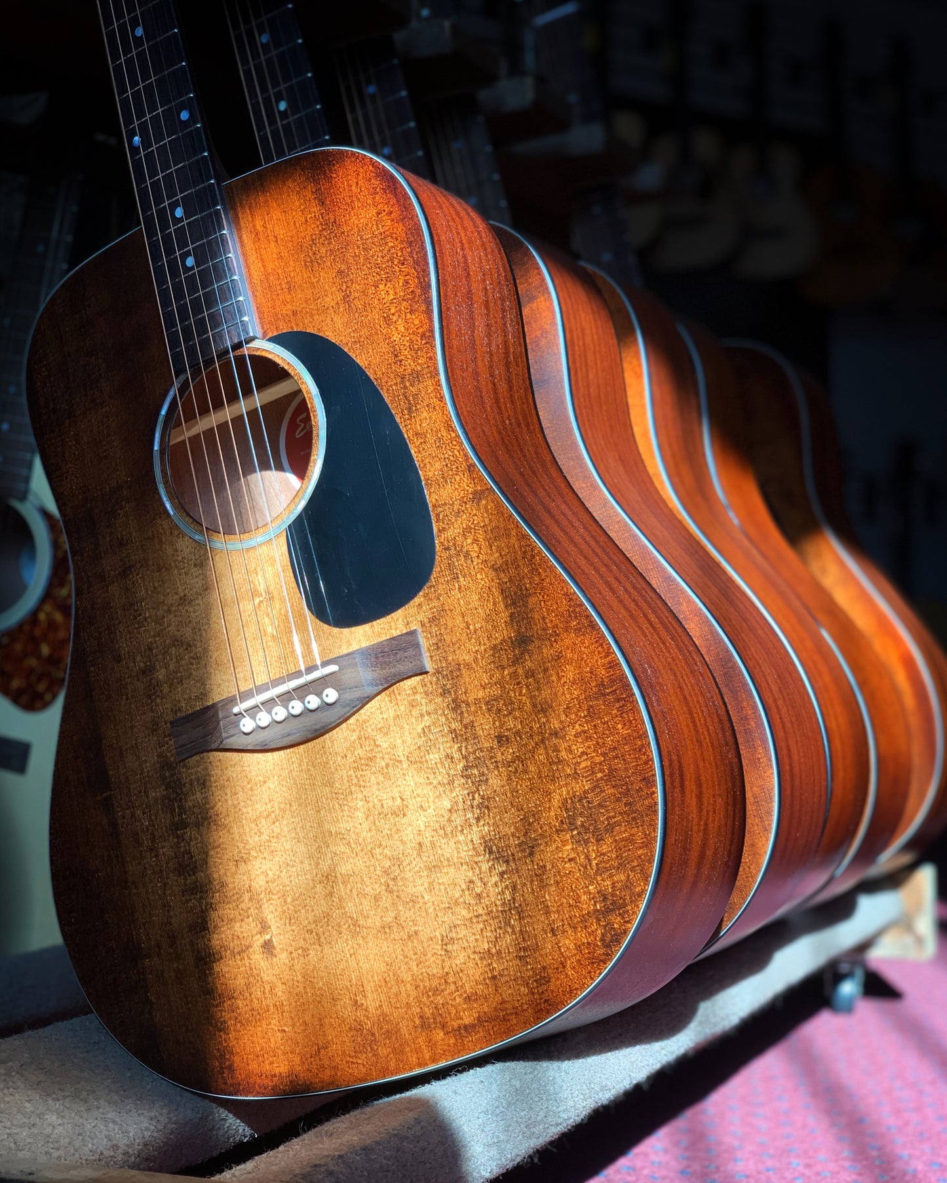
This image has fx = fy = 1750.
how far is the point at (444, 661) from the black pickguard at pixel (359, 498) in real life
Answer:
Around 103 mm.
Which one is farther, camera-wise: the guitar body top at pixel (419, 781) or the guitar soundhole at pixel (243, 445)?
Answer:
The guitar soundhole, I'd say.
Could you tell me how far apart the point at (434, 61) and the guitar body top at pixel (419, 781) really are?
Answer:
Looks like 645 mm.
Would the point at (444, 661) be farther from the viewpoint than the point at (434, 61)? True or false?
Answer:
False
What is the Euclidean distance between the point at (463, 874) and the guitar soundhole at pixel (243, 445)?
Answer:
That's roughly 306 mm.
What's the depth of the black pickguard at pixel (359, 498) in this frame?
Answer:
Roughly 912 mm from the viewpoint.
